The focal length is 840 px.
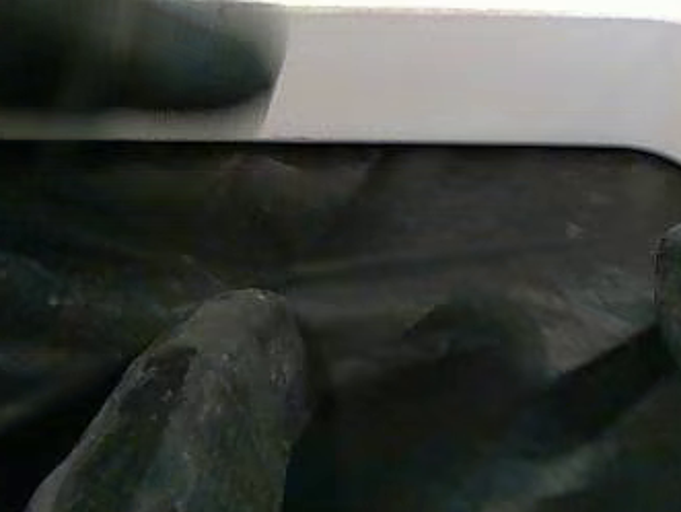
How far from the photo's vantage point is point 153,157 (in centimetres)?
15.9

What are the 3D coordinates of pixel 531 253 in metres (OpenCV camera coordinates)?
(0.034, 0.000, 0.147)

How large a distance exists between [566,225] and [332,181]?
0.044 metres

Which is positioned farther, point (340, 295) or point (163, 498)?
point (340, 295)

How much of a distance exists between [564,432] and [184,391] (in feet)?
0.224

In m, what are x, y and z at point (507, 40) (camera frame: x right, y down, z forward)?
(0.027, -0.035, 0.131)

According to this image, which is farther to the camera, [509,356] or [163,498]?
[509,356]

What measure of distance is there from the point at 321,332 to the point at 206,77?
0.045 meters

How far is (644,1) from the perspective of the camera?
0.439 ft

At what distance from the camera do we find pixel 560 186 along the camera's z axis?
0.517 feet

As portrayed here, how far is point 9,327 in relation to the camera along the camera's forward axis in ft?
0.441

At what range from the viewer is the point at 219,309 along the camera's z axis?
0.317ft

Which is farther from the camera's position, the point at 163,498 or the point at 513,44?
the point at 513,44

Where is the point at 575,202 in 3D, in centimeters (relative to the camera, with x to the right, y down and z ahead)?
(4.5, -1.0, 15.5)

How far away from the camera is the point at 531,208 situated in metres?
0.154

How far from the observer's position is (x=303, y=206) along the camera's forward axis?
15.1 cm

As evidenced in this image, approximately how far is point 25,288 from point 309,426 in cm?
5.4

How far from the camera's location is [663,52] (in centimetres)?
13.7

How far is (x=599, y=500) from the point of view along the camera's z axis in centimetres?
11.5

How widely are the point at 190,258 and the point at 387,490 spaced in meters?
0.055

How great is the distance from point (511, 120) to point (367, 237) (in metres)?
0.034
